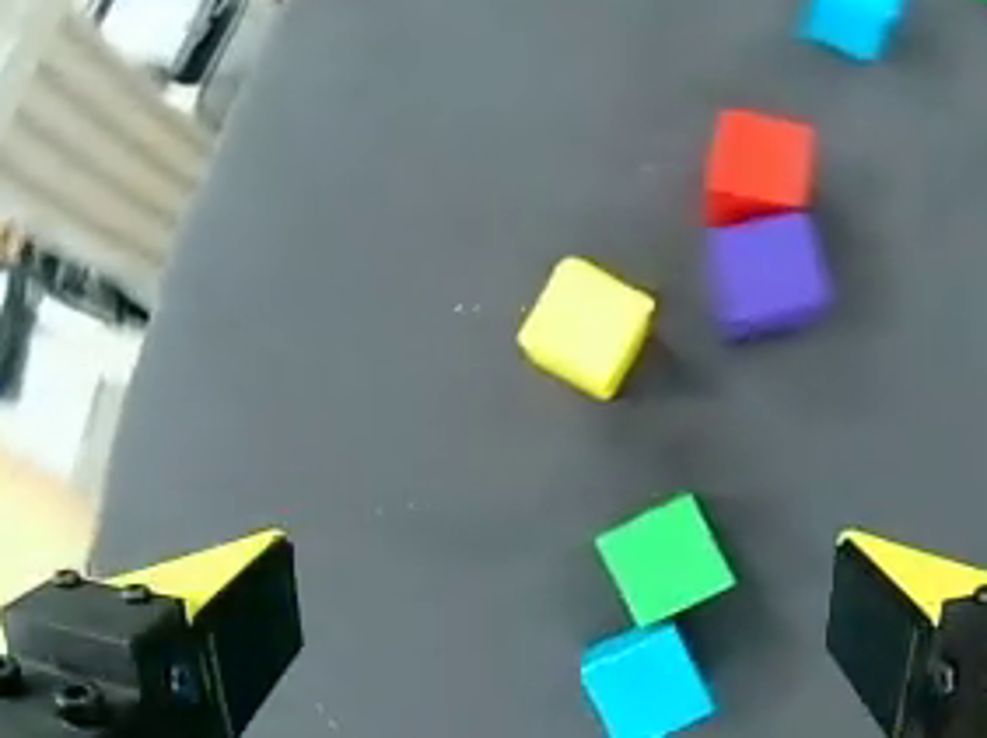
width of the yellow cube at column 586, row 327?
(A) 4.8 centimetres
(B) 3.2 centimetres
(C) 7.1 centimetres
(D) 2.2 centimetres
(B)

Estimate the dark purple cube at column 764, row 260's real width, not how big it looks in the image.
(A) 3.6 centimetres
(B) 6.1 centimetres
(A)

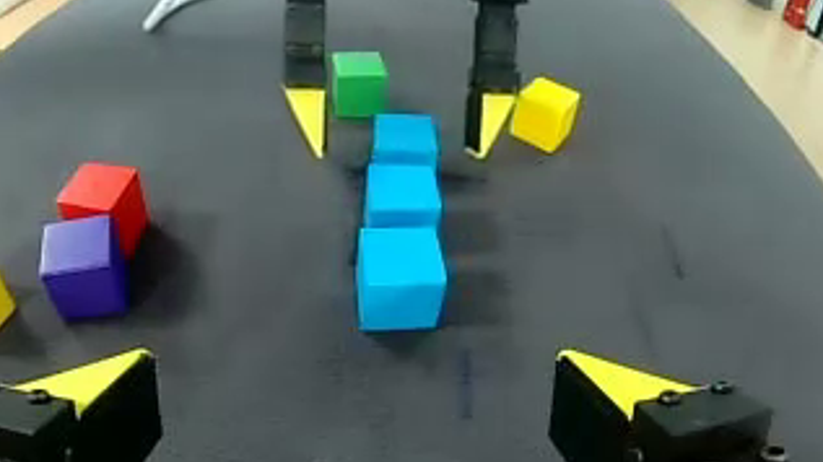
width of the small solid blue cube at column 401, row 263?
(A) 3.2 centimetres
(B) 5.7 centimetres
(A)

